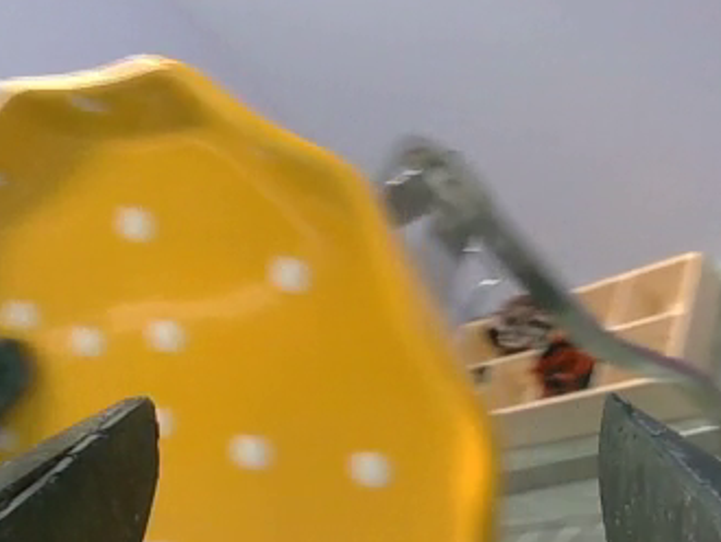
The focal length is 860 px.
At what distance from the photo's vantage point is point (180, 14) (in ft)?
3.24

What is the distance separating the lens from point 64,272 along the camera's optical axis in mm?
215

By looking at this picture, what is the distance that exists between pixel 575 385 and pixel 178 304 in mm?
650

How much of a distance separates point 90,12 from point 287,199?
2.743ft

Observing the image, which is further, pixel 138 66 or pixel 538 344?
pixel 538 344

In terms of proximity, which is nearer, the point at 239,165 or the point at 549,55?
the point at 239,165

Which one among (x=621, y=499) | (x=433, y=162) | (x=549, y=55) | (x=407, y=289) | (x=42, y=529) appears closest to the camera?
(x=42, y=529)

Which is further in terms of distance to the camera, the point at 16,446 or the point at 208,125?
the point at 16,446

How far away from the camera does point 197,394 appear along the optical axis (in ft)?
0.64

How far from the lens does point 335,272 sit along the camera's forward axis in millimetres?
171

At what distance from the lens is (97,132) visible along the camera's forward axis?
198mm

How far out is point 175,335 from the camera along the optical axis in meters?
0.20

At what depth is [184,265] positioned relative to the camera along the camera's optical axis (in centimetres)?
19.4

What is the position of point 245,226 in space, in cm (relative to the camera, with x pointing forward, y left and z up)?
(18.3, 2.4, 0.9)

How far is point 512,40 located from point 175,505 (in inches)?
26.72

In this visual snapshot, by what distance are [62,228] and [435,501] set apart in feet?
0.38

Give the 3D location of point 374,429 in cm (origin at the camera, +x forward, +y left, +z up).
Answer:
(16.8, -0.3, -3.1)

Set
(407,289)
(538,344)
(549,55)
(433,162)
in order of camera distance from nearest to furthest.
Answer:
(407,289) → (433,162) → (549,55) → (538,344)

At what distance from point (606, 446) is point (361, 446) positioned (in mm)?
51

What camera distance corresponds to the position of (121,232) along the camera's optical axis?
20.3cm

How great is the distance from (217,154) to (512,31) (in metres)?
0.66

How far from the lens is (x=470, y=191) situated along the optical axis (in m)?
0.45

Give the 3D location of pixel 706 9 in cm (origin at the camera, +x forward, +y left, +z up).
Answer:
(67.8, -27.5, 20.7)
